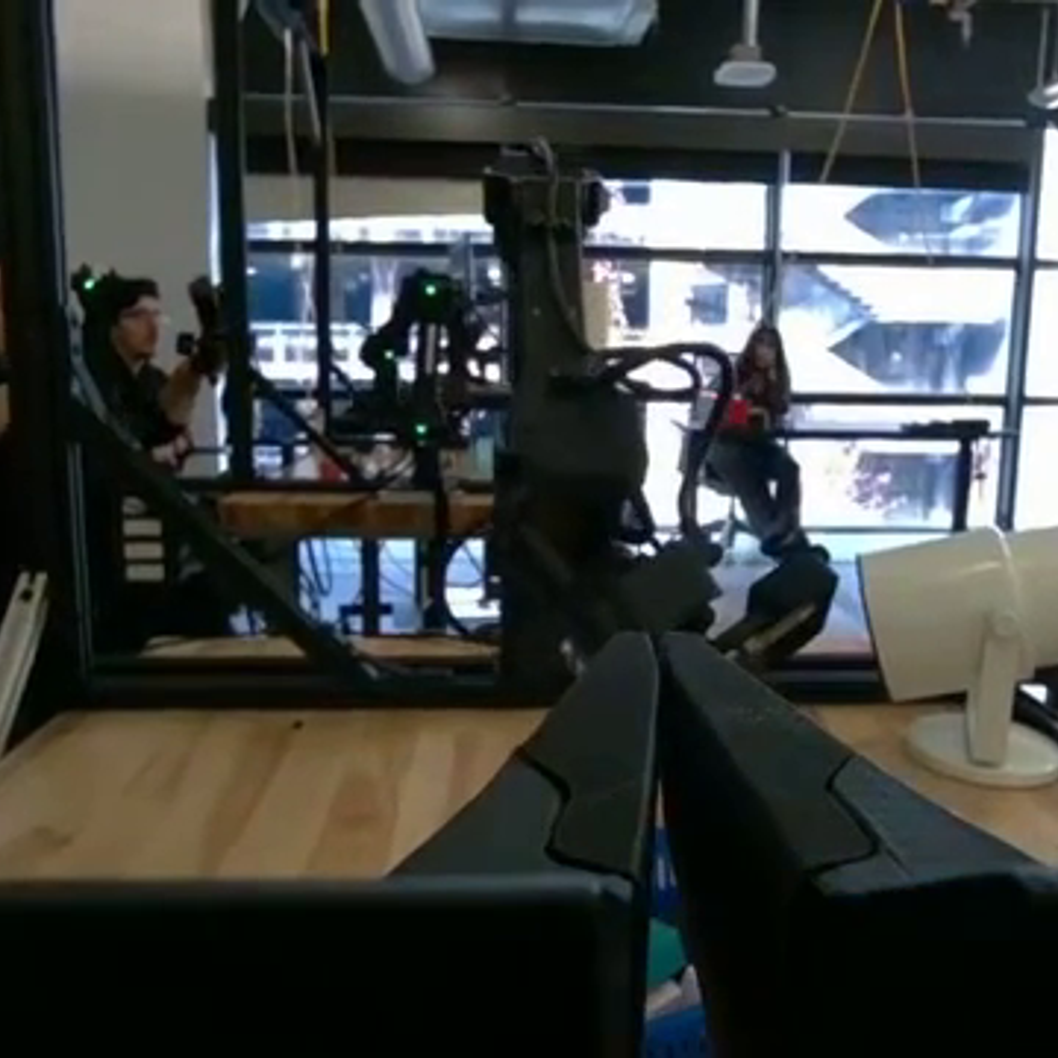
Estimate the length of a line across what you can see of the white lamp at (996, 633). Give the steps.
Real size ≈ 16.7 cm
Opposite edges: (974, 534), (1030, 786)
Size in pixels = √((1030 - 974)² + (786 - 534)²) = 258 px
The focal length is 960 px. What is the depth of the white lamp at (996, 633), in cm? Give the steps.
Depth = focal length · real size / size in pixels = 960 · 16.7 / 258 = 62.1 cm
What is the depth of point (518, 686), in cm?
74.6
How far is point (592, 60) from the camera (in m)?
3.969
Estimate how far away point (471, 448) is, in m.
1.898
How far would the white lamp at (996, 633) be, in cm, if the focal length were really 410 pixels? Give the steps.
Depth = focal length · real size / size in pixels = 410 · 16.7 / 258 = 26.5 cm
